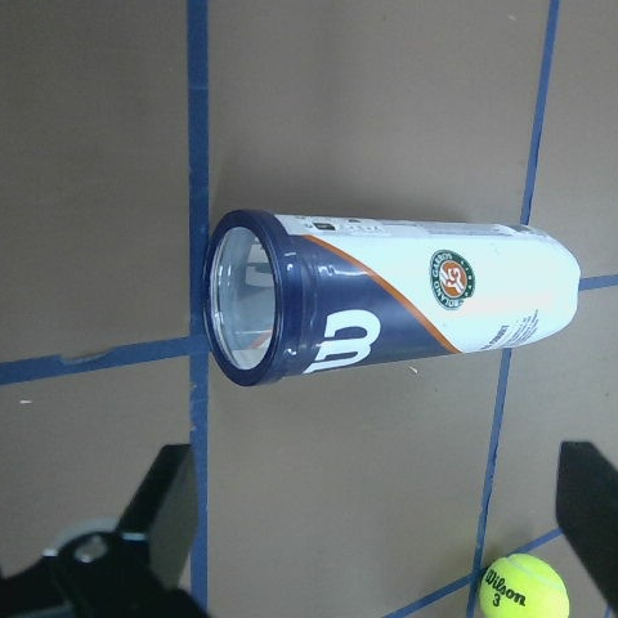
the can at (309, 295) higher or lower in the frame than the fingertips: higher
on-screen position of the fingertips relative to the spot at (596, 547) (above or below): above
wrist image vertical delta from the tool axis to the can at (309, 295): up by 2.6cm
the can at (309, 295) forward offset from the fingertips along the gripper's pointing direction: 8.9cm
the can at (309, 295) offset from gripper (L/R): left by 2.3cm
